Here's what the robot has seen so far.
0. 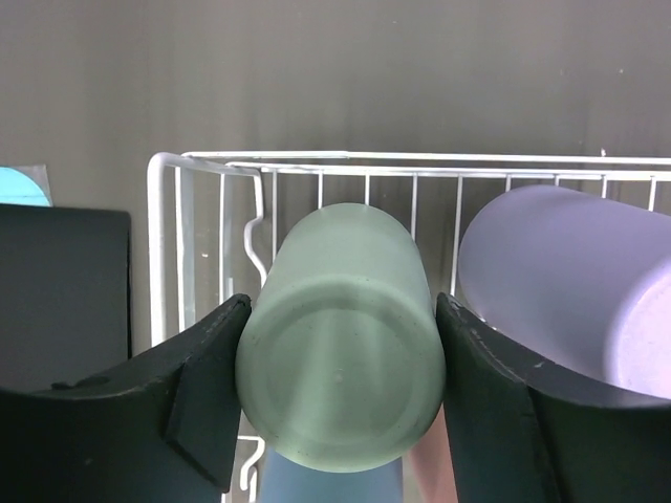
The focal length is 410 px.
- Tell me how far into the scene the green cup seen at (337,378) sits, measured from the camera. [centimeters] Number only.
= 11.0
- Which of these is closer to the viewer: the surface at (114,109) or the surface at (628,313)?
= surface at (628,313)
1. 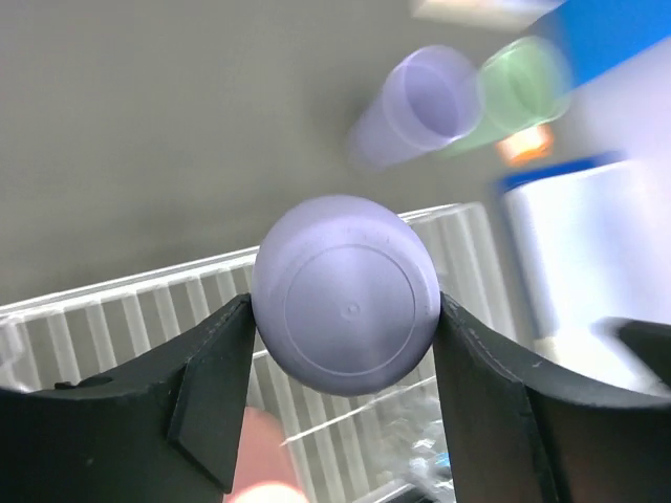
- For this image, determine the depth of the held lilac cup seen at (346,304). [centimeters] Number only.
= 12.2
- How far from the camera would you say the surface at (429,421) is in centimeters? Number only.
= 33.8
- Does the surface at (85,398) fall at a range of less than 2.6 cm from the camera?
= No
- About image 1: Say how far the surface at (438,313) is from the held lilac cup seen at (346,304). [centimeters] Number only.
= 3.0
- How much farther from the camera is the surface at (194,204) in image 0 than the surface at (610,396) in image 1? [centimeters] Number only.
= 22.1
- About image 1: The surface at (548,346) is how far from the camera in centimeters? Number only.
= 54.7
